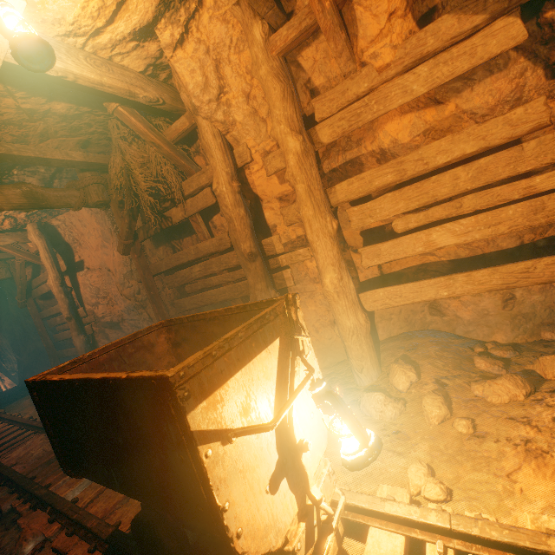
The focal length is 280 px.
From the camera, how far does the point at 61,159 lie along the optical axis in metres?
4.17

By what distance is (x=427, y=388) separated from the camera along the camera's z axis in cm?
285

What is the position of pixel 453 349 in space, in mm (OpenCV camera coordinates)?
(2127, 877, 3361)

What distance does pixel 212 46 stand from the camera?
3211 millimetres

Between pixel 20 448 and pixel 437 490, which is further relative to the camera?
pixel 20 448

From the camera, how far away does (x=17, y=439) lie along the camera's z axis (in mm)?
4699

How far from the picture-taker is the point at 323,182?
3.70m

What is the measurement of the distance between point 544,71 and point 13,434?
891 centimetres

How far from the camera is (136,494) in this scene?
134 centimetres

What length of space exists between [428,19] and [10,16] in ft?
11.0

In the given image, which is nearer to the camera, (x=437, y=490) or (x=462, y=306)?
(x=437, y=490)

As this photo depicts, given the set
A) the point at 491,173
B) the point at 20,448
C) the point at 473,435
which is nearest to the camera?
the point at 473,435

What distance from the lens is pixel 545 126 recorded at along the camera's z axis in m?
2.30

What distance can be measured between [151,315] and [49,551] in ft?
14.8

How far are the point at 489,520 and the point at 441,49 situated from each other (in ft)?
11.6

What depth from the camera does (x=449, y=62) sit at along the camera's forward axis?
250cm

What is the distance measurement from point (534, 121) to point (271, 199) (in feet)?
9.29

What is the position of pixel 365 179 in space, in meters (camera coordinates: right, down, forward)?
(0.98, -1.09, 3.08)

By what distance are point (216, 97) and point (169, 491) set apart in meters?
3.90

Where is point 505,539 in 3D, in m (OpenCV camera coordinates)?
(1.09, 1.26, 1.33)

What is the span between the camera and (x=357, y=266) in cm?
396

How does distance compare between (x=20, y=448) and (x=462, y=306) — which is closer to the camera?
(x=462, y=306)

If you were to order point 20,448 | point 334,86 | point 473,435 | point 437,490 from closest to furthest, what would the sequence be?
point 437,490 → point 473,435 → point 334,86 → point 20,448
